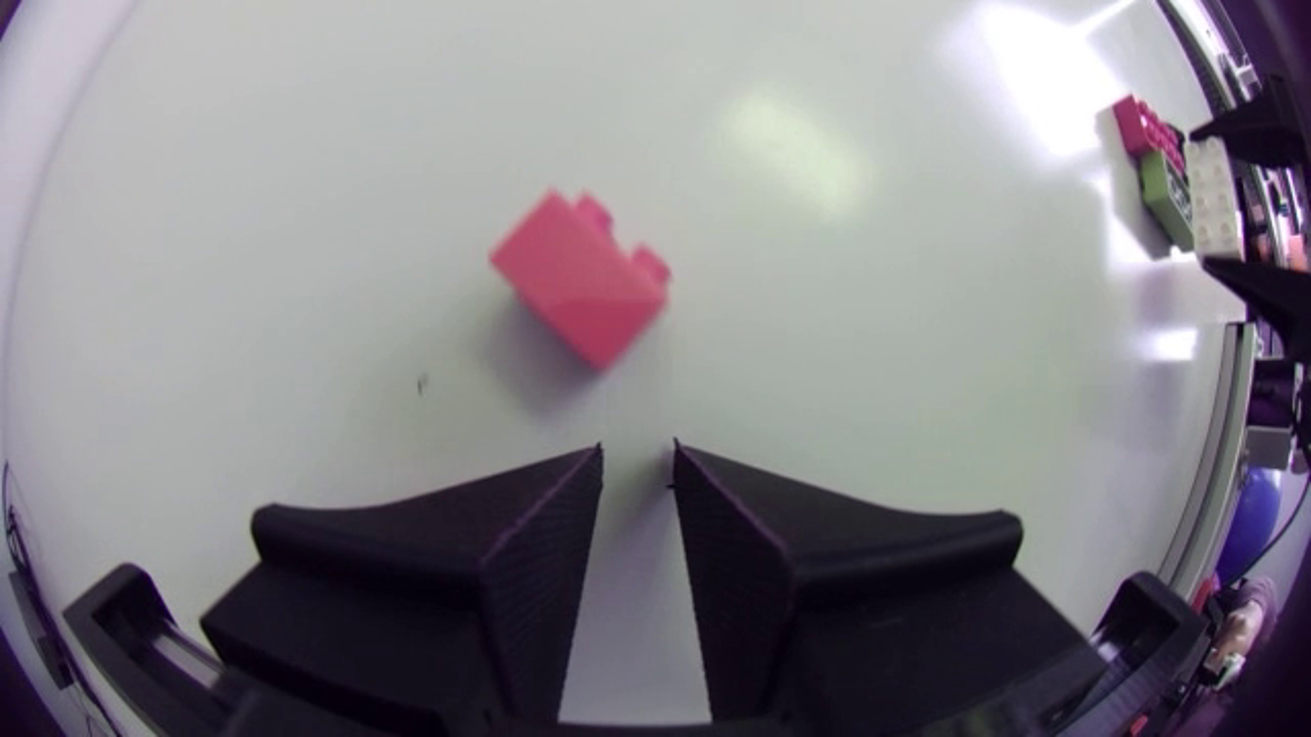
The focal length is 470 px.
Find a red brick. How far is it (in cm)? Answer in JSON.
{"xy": [578, 277], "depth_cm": 8.7}
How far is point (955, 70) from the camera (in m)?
0.122
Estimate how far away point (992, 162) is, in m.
0.121
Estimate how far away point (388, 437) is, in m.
0.114
